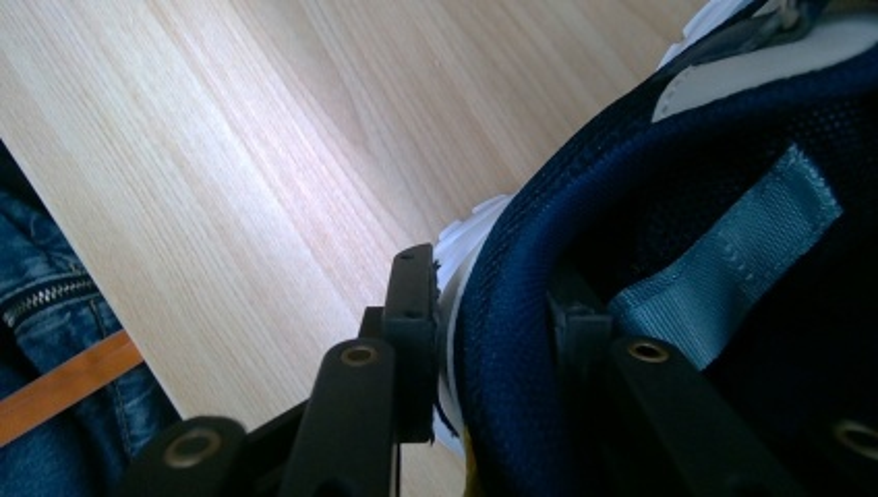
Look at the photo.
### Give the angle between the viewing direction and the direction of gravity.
7 deg

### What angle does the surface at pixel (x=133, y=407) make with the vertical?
73 deg

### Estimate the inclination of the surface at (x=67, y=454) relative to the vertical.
35 deg

